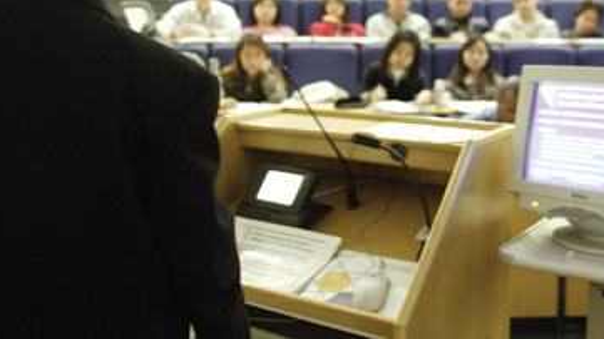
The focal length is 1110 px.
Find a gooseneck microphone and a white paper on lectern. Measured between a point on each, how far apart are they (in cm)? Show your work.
Gooseneck microphone: pixel (328, 139), depth ≈ 273.4 cm
White paper on lectern: pixel (422, 132), depth ≈ 272.3 cm
Difference across the image ≈ 23.0 cm
Depth difference = 273.4 - 272.3 = 1.1 cm
Total distance = √(difference across the image² + depth difference²) = √(23.0² + 1.1²) = 23.0 cm
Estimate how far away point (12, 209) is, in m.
1.829
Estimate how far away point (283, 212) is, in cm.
274.7
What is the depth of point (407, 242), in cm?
268.0
